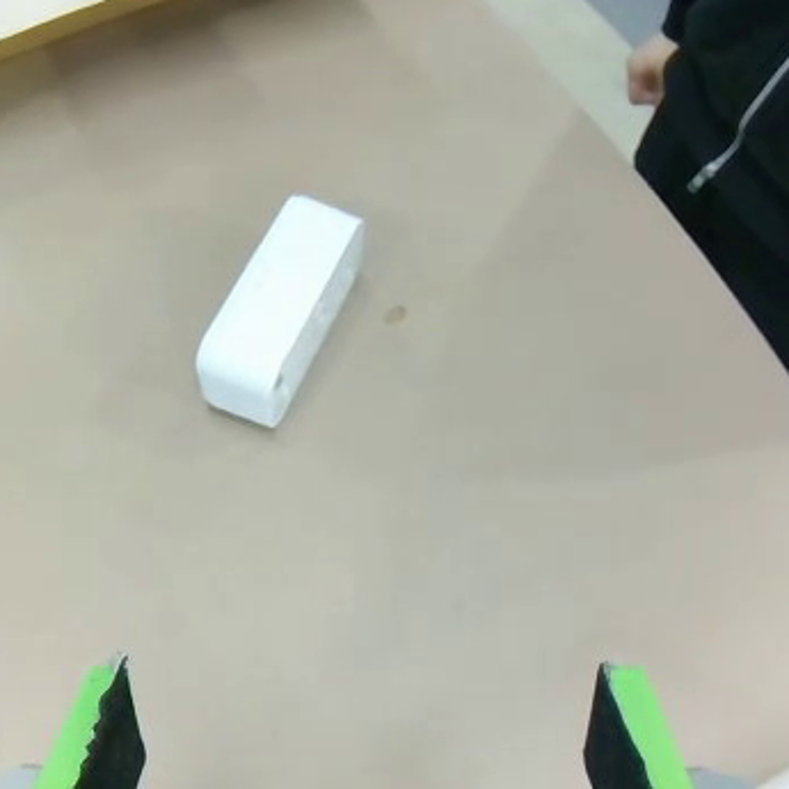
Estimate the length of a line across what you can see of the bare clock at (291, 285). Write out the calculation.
Physical size ≈ 14.0 cm
Endpoints: (224, 413), (333, 207)
Apparent size = √((333 - 224)² + (413 - 207)²) = 233 px
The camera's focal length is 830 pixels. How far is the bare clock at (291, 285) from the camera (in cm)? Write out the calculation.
Depth = focal length × physical size / apparent size = 830 × 14.0 / 233 = 49.9 cm
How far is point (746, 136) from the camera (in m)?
0.587
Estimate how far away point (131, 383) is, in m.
0.521
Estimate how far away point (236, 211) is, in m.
0.576
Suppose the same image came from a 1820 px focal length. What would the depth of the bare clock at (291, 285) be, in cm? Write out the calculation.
Depth = focal length × physical size / apparent size = 1820 × 14.0 / 233 = 109.4 cm
